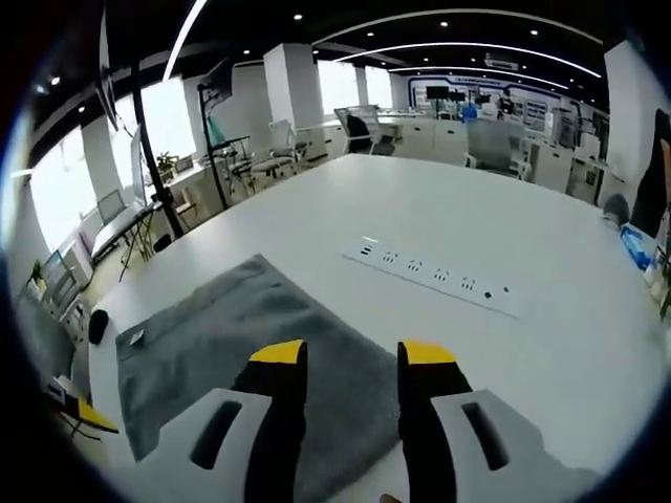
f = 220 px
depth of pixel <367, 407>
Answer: 6.5 inches
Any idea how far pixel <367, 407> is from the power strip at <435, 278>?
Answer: 7.6 inches
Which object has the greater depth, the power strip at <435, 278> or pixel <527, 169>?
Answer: pixel <527, 169>
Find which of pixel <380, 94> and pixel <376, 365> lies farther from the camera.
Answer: pixel <380, 94>
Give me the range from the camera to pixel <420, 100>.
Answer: 222.1 inches
